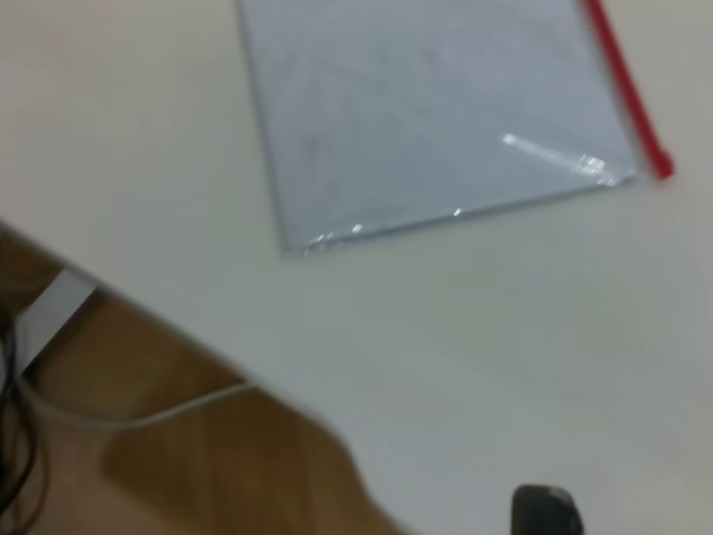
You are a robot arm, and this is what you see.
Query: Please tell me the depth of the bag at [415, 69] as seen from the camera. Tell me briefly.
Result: Estimated at 0.580 metres.
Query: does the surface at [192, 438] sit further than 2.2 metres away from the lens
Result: nope
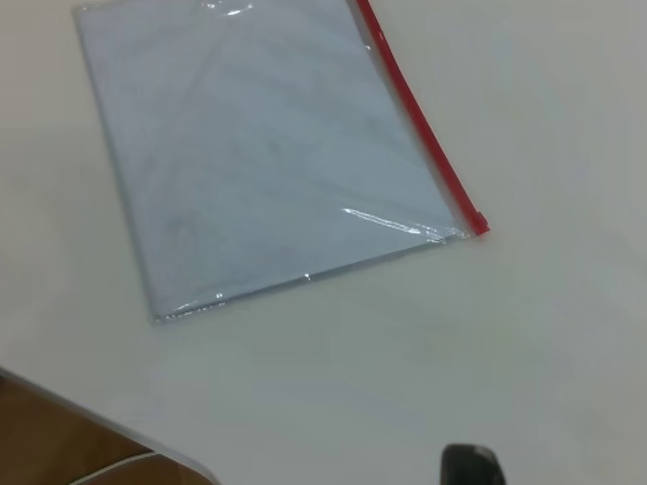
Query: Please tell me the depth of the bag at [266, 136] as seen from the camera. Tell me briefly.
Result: Estimated at 0.616 metres.
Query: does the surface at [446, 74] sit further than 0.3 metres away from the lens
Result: yep
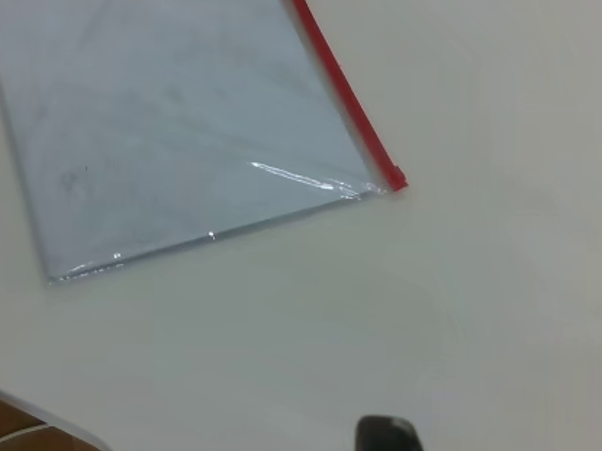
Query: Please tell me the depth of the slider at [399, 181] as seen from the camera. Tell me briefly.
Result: Estimated at 0.576 metres.
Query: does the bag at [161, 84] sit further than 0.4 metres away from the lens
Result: yep
